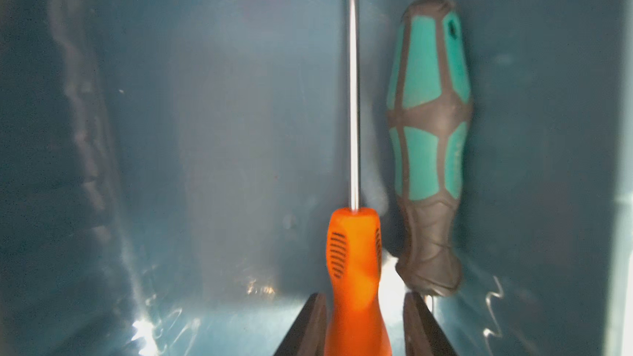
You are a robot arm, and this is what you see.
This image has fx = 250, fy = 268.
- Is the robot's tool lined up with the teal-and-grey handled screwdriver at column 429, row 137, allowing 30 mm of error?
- no
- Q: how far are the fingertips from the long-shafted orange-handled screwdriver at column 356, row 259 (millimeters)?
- My estimate: 17 mm.
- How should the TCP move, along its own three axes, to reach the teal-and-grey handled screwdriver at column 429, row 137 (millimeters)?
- It's 27 mm to the right, 56 mm up and 16 mm forward.
